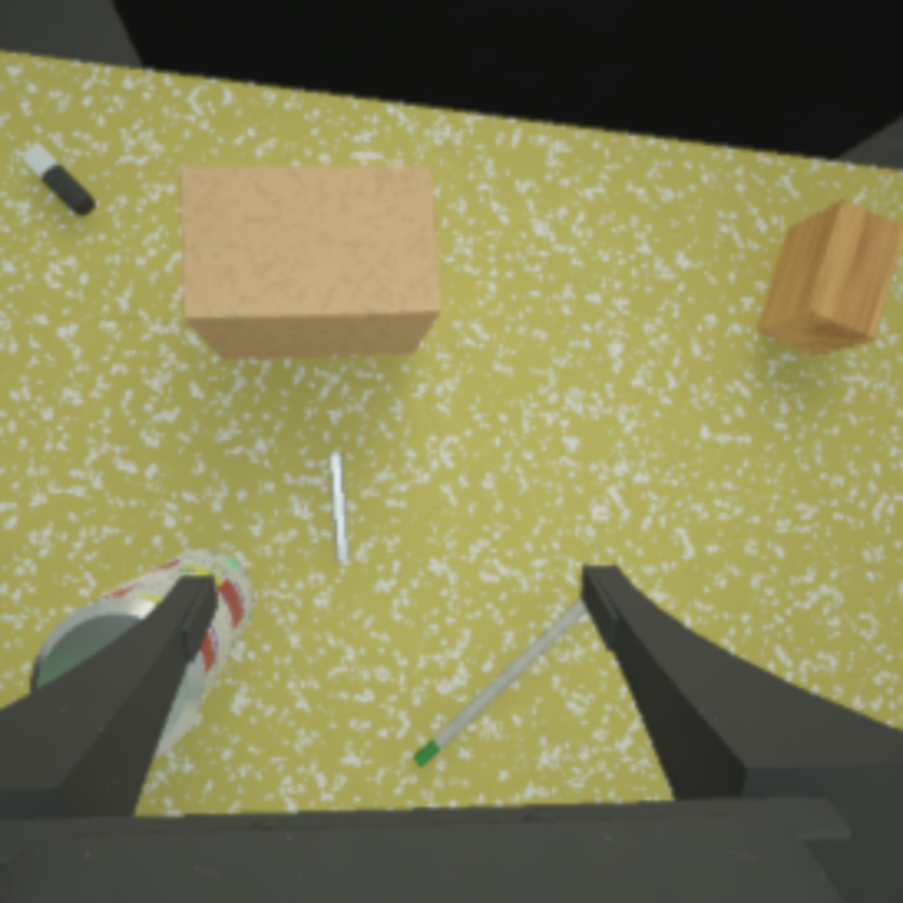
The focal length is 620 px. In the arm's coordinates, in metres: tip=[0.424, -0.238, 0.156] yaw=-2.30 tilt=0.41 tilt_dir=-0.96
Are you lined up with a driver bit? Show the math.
Driver bit: at (339, 507)
Spot straight below the gripper: (362, 522)
Offset right in the image ~ -0.013 m
Offset up in the image ~ 0.009 m
Image right, in the arm's axes = (cos(yaw), sin(yaw)) = (cos(-2.30), sin(-2.30)) = (-0.666, -0.746)
Image up, in the arm's axes = (-sin(yaw), cos(yaw)) = (0.746, -0.666)
Move = offset right * image right + offset up * image up = -0.013 * (-0.666, -0.746) + 0.009 * (0.746, -0.666) = (0.015, 0.004) m
New position = tip + move = (0.424, -0.238) + (0.015, 0.004) = (0.439, -0.234) m
Length of the move = sqrt(0.015**2 + 0.004**2) = 0.016 m
Lined up (within 0.02 m)? 0.016 < 0.02, so yes
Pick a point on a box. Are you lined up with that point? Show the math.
Box: at (309, 259)
Spot straight below the gripper: (362, 522)
Offset right in the image ~ -0.024 m
Offset up in the image ~ 0.115 m
Image right, in the arm's axes = (cos(yaw), sin(yaw)) = (cos(-2.30), sin(-2.30)) = (-0.666, -0.746)
Image up, in the arm's axes = (-sin(yaw), cos(yaw)) = (0.746, -0.666)
Move = offset right * image right + offset up * image up = -0.024 * (-0.666, -0.746) + 0.115 * (0.746, -0.666) = (0.102, -0.059) m
New position = tip + move = (0.424, -0.238) + (0.102, -0.059) = (0.526, -0.297) m
Length of the move = sqrt(0.102**2 + (-0.059)**2) = 0.118 m
Lined up (within 0.02 m)? 0.118 >= 0.02, so no
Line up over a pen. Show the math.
Pen: at (501, 683)
Spot straight below the gripper: (362, 522)
Offset right in the image ~ 0.072 m
Offset up in the image ~ -0.087 m
Image right, in the arm's axes = (cos(yaw), sin(yaw)) = (cos(-2.30), sin(-2.30)) = (-0.666, -0.746)
Image up, in the arm's axes = (-sin(yaw), cos(yaw)) = (0.746, -0.666)
Move = offset right * image right + offset up * image up = 0.072 * (-0.666, -0.746) + (-0.087) * (0.746, -0.666) = (-0.113, 0.004) m
New position = tip + move = (0.424, -0.238) + (-0.113, 0.004) = (0.311, -0.234) m
Length of the move = sqrt((-0.113)**2 + 0.004**2) = 0.113 m
Lined up before moving (within 0.02 m)? 0.113 >= 0.02, so no
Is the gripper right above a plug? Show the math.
Plug: at (61, 180)
Spot straight below the gripper: (362, 522)
Offset right in the image ~ -0.154 m
Offset up in the image ~ 0.181 m
Image right, in the arm's axes = (cos(yaw), sin(yaw)) = (cos(-2.30), sin(-2.30)) = (-0.666, -0.746)
Image up, in the arm's axes = (-sin(yaw), cos(yaw)) = (0.746, -0.666)
Move = offset right * image right + offset up * image up = -0.154 * (-0.666, -0.746) + 0.181 * (0.746, -0.666) = (0.238, -0.006) m
New position = tip + move = (0.424, -0.238) + (0.238, -0.006) = (0.662, -0.244) m
Length of the move = sqrt(0.238**2 + (-0.006)**2) = 0.238 m
Lined up (within 0.02 m)? 0.238 >= 0.02, so no
